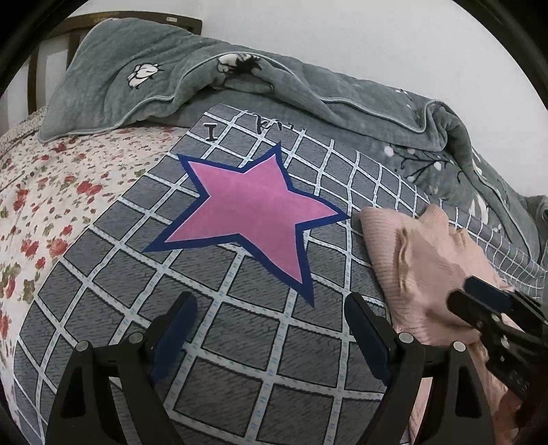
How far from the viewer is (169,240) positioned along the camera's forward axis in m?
0.142

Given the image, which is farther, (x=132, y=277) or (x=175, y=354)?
(x=132, y=277)

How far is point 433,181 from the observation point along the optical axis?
0.293 meters

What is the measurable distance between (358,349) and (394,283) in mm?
61

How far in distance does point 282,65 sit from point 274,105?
2.96 inches

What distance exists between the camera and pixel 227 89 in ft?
0.918

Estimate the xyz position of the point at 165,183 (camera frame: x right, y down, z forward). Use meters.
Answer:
(-0.101, -0.052, 0.179)

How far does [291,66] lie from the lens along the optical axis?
30.2 centimetres

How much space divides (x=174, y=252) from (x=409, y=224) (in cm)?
26.2

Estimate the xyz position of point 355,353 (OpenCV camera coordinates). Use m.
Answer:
(0.053, 0.073, 0.113)

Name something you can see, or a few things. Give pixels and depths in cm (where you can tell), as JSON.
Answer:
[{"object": "pink star", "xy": [253, 212], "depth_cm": 18.0}, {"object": "bunched grey-green quilt", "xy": [274, 89], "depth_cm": 26.7}, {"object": "floral sheet", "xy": [51, 192]}]

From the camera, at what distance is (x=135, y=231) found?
0.138 m

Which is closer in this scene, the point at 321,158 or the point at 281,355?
the point at 281,355

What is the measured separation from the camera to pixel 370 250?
0.567 ft

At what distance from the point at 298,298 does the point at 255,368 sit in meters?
0.054

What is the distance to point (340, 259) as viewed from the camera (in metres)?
0.169

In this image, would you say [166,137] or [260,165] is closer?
[260,165]

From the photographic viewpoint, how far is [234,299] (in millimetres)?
123
